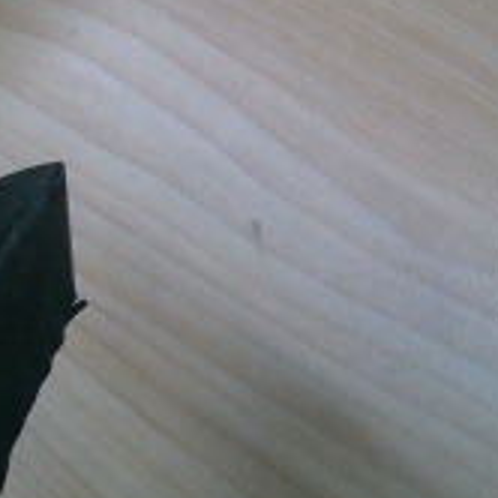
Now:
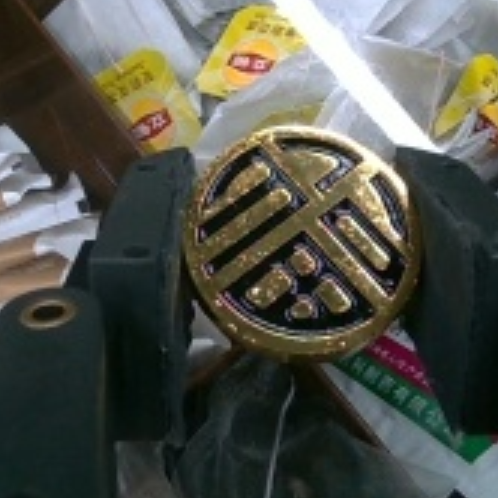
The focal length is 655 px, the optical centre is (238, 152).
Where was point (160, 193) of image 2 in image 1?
on the gripper
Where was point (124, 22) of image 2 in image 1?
out of view
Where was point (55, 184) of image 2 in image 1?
out of view
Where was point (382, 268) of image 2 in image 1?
out of view
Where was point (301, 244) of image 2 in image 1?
out of view
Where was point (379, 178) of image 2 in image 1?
out of view
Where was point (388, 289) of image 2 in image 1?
out of view
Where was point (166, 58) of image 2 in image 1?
out of view
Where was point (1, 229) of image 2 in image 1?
out of view
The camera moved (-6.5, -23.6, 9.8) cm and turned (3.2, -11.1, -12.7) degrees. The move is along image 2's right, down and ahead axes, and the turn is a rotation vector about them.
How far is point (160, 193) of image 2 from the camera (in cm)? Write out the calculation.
Match in image 1: it moves with the camera, so can't triangulate
Estimated depth ~ 8.9 cm
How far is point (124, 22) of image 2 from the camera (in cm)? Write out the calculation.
Match in image 1: out of view, so can't triangulate
Estimated depth ~ 18.6 cm
